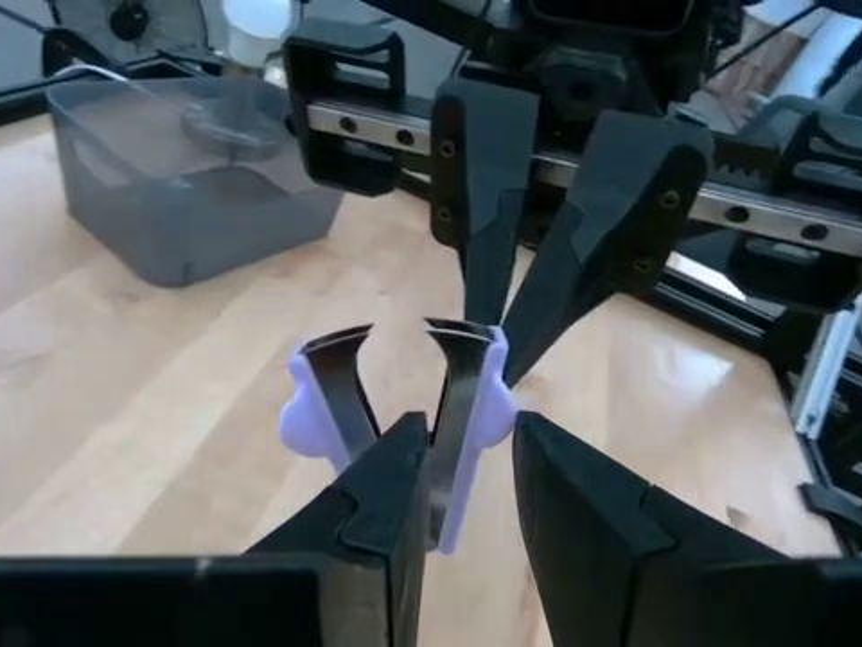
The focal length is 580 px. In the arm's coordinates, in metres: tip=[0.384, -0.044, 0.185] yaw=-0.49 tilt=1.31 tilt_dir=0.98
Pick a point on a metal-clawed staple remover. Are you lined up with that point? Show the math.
Metal-clawed staple remover: at (327, 414)
Spot straight below the gripper: (458, 446)
Error right in the picture ≈ -0.025 m
Error up in the picture ≈ 0.008 m
Picture right, in the arm's axes = (cos(yaw), sin(yaw)) = (cos(-0.49), sin(-0.49)) = (0.882, -0.471)
Picture up, in the arm's axes = (-sin(yaw), cos(yaw)) = (0.471, 0.882)
Move = error right × picture right + error up × picture up = -0.025 × (0.882, -0.471) + 0.008 × (0.471, 0.882) = (-0.018, 0.019) m
Target = tip + move = (0.384, -0.044) + (-0.018, 0.019) = (0.366, -0.025) m
Length of the move = √((-0.018)² + 0.019²) = 0.026 m
Lined up (within 0.02 m)? 0.026 ≥ 0.02, so no
